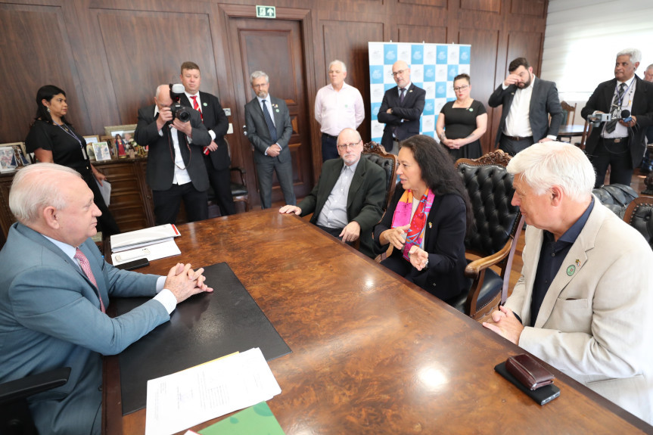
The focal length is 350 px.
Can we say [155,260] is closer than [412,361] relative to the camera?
No

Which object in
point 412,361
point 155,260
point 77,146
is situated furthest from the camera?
point 77,146

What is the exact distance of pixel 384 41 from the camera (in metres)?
5.02

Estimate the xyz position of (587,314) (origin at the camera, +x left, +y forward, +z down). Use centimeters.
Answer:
(-72, 97, 27)

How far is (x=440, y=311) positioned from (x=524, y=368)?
31 centimetres

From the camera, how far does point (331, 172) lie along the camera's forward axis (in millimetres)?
2467

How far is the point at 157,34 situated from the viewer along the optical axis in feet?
12.4

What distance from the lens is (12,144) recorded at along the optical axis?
3271mm

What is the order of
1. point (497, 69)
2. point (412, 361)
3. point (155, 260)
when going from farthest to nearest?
1. point (497, 69)
2. point (155, 260)
3. point (412, 361)

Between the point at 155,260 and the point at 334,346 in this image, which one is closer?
the point at 334,346

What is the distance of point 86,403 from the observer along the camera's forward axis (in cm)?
101

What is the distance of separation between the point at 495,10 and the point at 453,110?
3.72 metres

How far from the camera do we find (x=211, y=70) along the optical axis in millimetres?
4090

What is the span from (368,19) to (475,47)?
2202mm

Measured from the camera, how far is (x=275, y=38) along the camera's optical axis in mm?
4402

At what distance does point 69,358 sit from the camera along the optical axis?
3.44ft

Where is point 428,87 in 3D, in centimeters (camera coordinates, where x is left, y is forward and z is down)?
(-157, 541, -200)

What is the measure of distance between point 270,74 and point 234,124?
2.65 ft

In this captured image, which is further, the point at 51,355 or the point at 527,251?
the point at 527,251

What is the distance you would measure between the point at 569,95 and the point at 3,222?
28.5 ft

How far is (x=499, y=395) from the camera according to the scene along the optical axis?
2.44 feet

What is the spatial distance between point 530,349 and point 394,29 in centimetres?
515

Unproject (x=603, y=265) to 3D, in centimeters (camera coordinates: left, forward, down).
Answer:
(-73, 93, 13)
